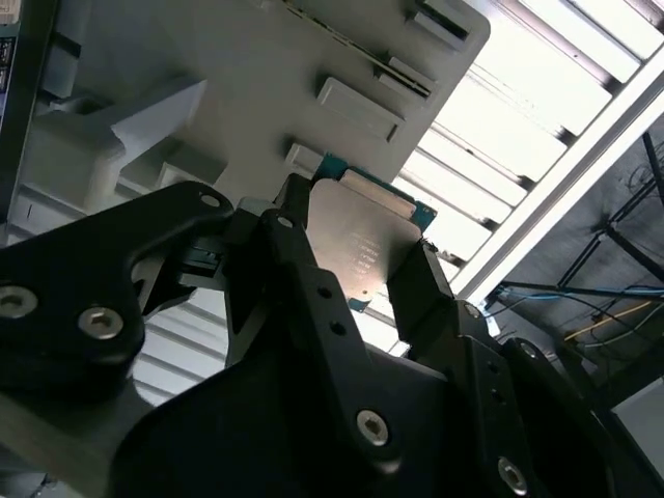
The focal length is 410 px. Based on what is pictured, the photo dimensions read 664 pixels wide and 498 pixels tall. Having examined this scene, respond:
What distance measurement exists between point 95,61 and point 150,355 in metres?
0.259

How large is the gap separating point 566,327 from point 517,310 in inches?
8.20

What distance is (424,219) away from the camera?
14.3cm

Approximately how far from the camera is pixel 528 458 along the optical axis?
0.071 meters

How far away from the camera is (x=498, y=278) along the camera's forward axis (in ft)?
1.112

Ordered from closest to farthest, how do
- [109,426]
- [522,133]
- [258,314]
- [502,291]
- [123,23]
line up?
[109,426] → [258,314] → [123,23] → [522,133] → [502,291]

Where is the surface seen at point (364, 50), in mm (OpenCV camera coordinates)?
(21, -120, 249)

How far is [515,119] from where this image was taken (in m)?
0.277

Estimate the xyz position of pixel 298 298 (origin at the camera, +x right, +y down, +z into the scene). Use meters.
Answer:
(-0.006, 0.010, 0.081)

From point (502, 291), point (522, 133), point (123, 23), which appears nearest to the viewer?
point (123, 23)

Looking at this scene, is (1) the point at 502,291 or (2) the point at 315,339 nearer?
(2) the point at 315,339

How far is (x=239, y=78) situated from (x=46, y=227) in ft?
0.662

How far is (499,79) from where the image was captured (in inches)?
10.39

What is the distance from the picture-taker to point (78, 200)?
15.4cm

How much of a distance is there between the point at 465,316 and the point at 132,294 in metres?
0.085

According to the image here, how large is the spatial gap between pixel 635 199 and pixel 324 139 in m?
1.235

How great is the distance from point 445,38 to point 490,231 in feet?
0.500

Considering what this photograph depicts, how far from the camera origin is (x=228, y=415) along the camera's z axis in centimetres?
6.2

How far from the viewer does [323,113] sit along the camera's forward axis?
0.269 metres

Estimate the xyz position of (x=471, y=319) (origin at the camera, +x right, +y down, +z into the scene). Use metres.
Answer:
(0.040, 0.020, 0.115)

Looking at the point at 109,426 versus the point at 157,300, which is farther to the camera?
the point at 157,300

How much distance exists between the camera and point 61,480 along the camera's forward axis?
5.6 centimetres

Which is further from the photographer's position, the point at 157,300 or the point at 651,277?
the point at 651,277
